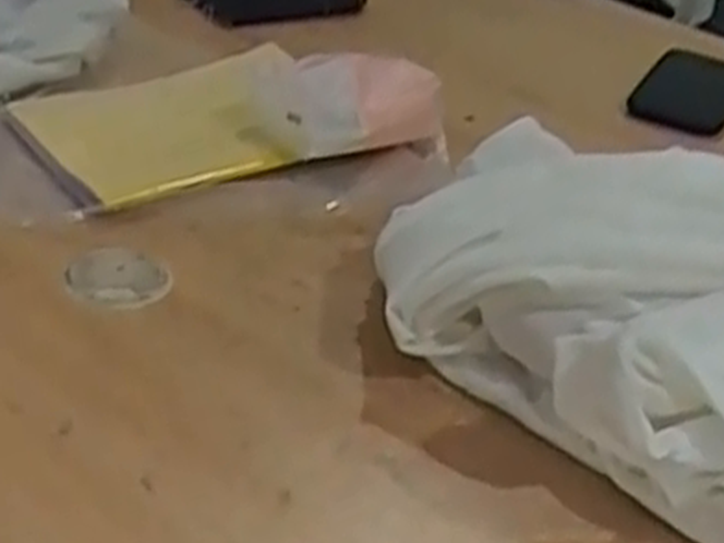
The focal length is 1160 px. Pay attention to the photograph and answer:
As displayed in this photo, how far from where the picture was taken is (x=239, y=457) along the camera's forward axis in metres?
0.585

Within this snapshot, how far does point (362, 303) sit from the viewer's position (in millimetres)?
702

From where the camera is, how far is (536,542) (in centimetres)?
56.5

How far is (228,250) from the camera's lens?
2.495 ft

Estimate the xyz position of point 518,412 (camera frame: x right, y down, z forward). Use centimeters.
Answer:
(8.3, 7.6, 63.7)

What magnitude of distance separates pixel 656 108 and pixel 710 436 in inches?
18.62

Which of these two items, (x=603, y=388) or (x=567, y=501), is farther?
(x=567, y=501)

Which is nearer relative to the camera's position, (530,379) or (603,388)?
(603,388)

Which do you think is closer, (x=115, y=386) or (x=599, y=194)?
(x=115, y=386)

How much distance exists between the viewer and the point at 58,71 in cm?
88.1

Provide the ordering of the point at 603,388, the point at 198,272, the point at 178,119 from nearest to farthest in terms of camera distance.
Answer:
1. the point at 603,388
2. the point at 198,272
3. the point at 178,119

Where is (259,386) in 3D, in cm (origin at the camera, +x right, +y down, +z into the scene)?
(-5.6, 6.3, 63.1)

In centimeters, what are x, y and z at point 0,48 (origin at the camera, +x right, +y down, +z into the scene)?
(-27.6, -17.1, 86.7)

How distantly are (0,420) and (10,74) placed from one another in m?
0.370

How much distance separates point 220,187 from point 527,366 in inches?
10.38

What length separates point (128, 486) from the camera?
22.06 inches

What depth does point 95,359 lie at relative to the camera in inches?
25.16

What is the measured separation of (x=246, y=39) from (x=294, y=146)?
0.742ft

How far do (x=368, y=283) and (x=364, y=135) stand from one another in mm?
135

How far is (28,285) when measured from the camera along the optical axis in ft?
2.261

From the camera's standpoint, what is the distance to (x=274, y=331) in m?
0.678

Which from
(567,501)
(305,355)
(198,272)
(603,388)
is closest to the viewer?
(603,388)

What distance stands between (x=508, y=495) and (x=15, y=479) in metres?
0.247
